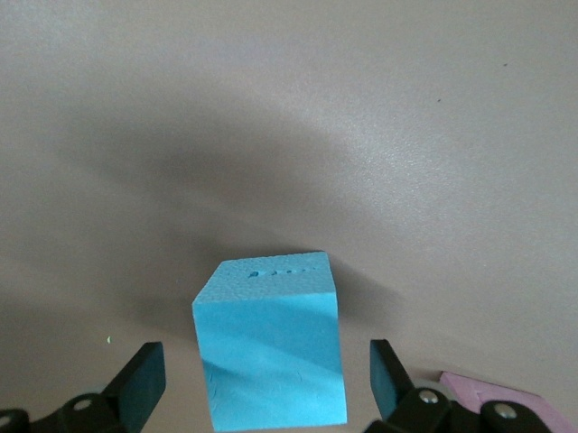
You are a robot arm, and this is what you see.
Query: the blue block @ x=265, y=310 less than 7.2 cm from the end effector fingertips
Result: Yes
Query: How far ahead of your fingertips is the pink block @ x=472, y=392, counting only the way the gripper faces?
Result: 0.023 m
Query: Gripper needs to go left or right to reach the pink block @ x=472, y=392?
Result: Right
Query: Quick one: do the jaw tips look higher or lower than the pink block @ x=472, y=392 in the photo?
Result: Higher
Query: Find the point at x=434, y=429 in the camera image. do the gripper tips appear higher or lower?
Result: Higher
